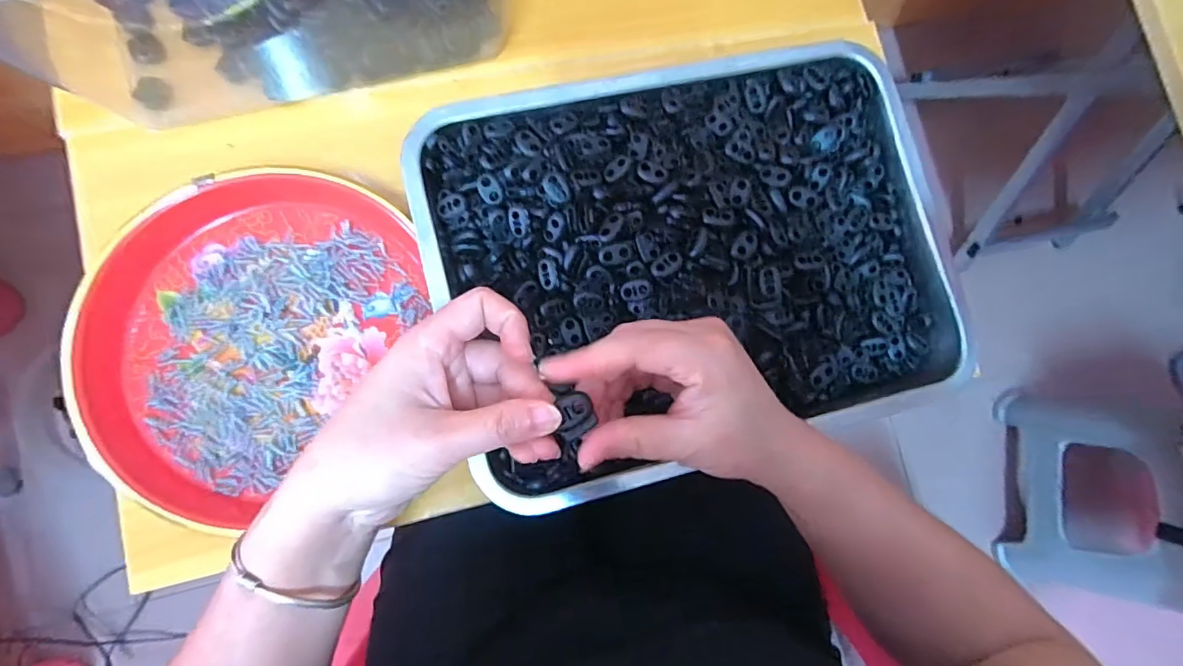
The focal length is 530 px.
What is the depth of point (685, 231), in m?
0.340
